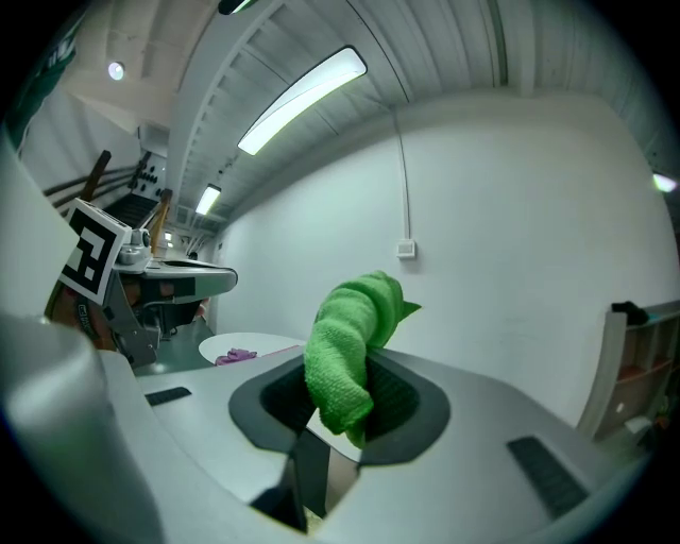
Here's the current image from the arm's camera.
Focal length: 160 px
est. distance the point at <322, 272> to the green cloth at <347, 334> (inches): 38.0
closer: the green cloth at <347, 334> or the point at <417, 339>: green cloth at <347, 334>
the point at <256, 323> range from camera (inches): 58.4
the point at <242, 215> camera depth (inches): 90.0
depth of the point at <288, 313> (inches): 46.9
